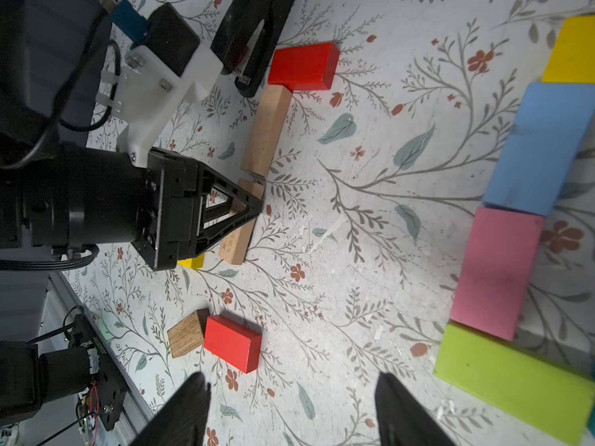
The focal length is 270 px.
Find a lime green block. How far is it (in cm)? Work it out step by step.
Location: (538, 391)
Edge pixels: (502, 410), (527, 353)
Size in pixels = sqrt((527 - 502)^2 + (410 - 353)^2) = 62 px
Real size ≈ 3.0 cm
Depth = focal length * real size / size in pixels = 270 * 3.0 / 62 = 13.1 cm
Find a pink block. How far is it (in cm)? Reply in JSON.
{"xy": [503, 241], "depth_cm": 14.0}
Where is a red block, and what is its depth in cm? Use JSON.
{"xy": [304, 67], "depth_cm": 22.3}
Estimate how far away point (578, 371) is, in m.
0.127
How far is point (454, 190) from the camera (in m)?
0.168
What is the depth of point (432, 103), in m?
0.179
